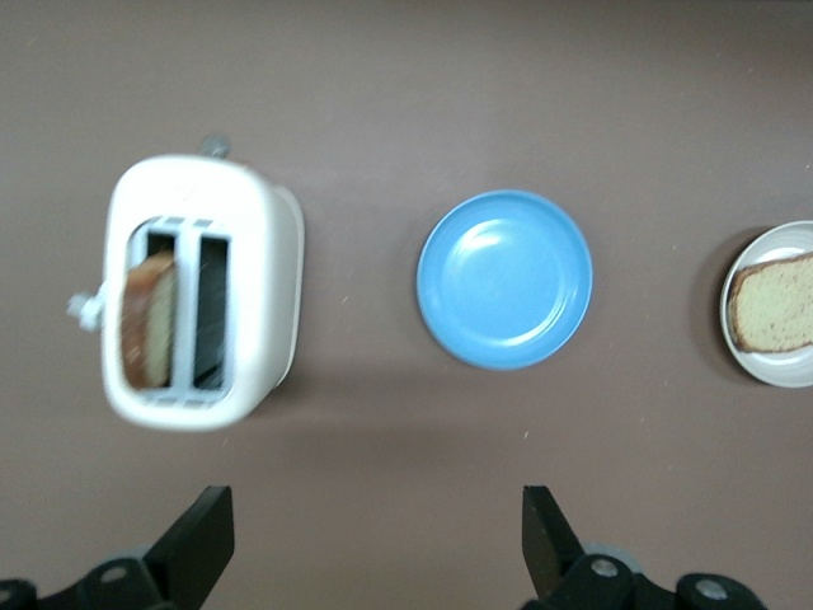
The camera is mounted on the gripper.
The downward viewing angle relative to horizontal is 84 deg.
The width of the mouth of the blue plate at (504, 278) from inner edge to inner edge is 18.7 cm.
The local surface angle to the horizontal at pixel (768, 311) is 1 deg.
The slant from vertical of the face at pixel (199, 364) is 11 deg.
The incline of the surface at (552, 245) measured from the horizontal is 11 deg.
